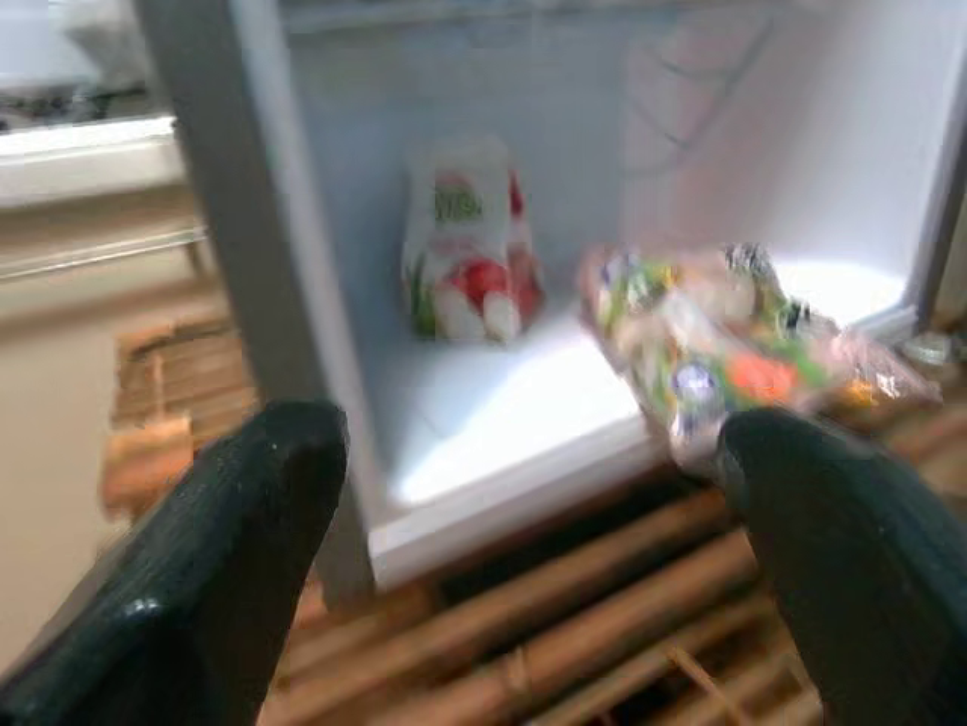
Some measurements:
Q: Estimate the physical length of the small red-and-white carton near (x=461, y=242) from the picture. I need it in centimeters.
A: 12.1 centimetres
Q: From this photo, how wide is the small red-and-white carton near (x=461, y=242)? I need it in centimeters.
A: 7.7 centimetres
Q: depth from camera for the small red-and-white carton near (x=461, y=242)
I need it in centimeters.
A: 35.6 centimetres
